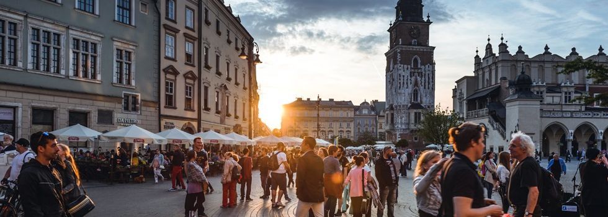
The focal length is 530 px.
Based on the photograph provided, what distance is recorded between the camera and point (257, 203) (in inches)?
642

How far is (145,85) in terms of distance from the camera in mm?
32344

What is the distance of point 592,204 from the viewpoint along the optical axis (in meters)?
8.38

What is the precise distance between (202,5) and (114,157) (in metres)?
17.8

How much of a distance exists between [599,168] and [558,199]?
7.37 feet

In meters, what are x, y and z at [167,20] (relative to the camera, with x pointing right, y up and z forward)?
(-8.72, 5.62, 34.00)

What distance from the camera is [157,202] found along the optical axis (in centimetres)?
1609

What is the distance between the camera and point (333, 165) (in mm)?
11797

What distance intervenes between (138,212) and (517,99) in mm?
50914

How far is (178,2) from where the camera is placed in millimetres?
35406

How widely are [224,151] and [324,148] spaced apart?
24.5 m

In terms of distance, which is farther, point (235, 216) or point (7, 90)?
point (7, 90)

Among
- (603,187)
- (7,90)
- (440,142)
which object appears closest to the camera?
(603,187)

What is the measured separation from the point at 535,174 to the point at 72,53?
2603 centimetres

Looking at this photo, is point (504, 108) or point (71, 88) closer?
point (71, 88)

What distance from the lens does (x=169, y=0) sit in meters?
34.5

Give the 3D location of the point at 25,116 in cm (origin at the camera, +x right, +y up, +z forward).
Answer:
(-1293, -36, 2467)

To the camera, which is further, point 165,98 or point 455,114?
point 455,114

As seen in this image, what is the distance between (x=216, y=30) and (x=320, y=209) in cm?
3556

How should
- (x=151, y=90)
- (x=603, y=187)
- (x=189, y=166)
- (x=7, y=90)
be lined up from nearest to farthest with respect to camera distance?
(x=603, y=187), (x=189, y=166), (x=7, y=90), (x=151, y=90)

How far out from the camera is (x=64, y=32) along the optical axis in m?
26.8

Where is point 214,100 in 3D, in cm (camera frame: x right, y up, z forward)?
(-708, 61, 4194)

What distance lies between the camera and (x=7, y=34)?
23.8m
